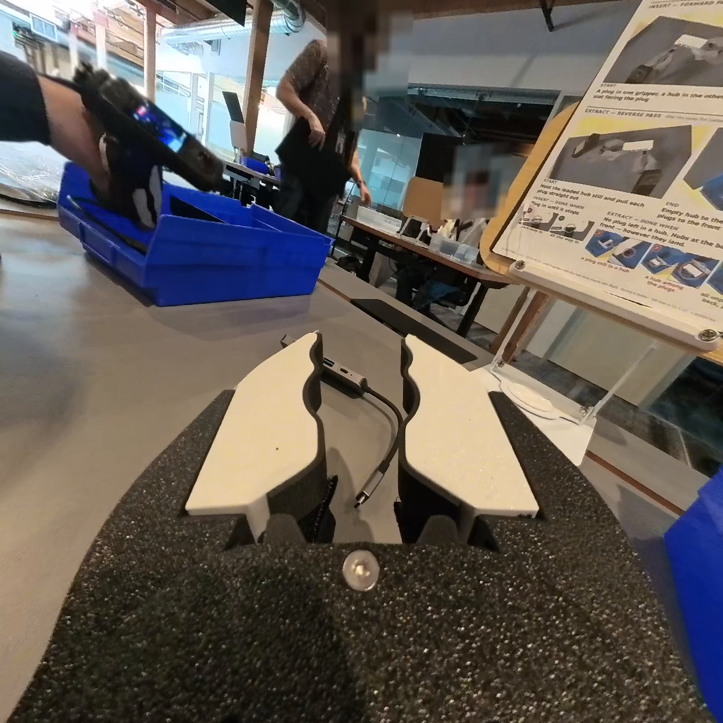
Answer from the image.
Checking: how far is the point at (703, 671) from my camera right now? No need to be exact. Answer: Looks like 0.17 m.
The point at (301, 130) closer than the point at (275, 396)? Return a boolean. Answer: False
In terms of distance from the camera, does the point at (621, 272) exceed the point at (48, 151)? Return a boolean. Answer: False
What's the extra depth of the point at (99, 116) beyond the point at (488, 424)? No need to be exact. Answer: My estimate is 0.21 m.
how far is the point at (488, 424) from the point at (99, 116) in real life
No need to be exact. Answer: approx 0.43 m
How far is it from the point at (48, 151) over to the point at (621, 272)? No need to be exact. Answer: Roughly 1.01 m.
